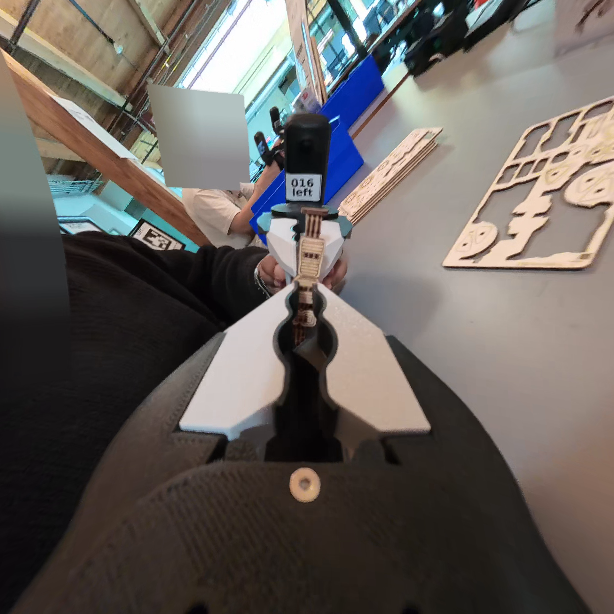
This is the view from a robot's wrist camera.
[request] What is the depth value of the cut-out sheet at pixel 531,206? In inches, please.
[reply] It's roughly 8 in from the lens.
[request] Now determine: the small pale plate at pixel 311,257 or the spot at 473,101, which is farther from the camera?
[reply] The spot at 473,101, by depth.
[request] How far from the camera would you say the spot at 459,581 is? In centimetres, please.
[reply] I'd estimate 4 cm.
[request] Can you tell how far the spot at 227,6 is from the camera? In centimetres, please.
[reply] Estimated at 458 cm.
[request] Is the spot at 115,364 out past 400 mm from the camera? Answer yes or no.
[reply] no
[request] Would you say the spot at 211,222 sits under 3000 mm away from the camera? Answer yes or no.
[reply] yes
